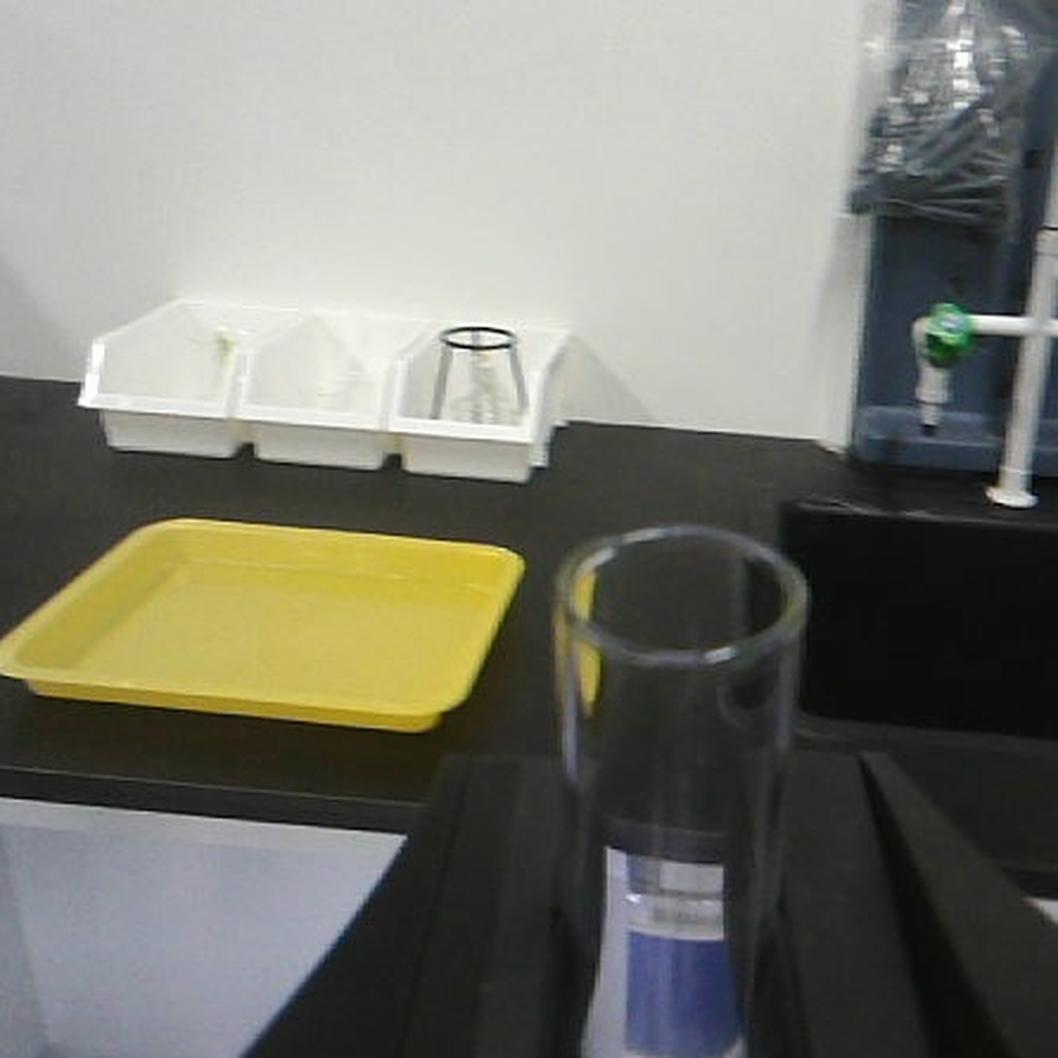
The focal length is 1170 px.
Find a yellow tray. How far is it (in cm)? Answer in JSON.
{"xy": [357, 629], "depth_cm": 95.5}
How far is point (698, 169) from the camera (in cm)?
133.1
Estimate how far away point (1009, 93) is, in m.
1.20
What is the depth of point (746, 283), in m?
1.38
